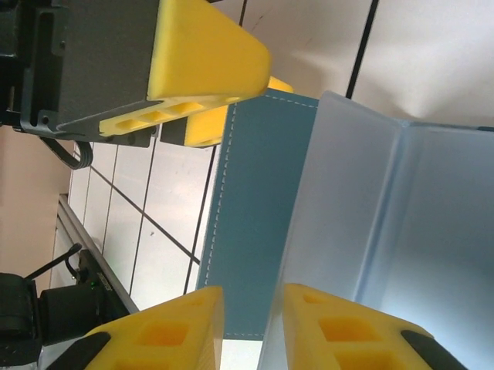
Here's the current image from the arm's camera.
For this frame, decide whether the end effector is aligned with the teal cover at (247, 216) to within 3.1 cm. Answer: yes
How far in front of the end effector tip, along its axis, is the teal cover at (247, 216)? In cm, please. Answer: approximately 2.9 cm
